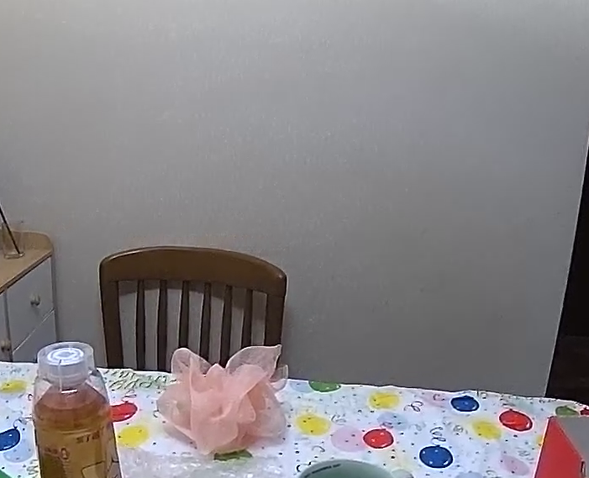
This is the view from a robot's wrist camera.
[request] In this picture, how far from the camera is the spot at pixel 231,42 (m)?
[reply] 1.37
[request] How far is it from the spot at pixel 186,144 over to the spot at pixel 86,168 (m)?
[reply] 0.24
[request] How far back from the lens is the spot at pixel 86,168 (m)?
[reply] 1.41
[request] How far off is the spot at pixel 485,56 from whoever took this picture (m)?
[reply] 1.39
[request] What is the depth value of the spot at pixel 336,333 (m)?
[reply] 1.51
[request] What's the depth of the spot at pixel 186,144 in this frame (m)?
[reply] 1.41
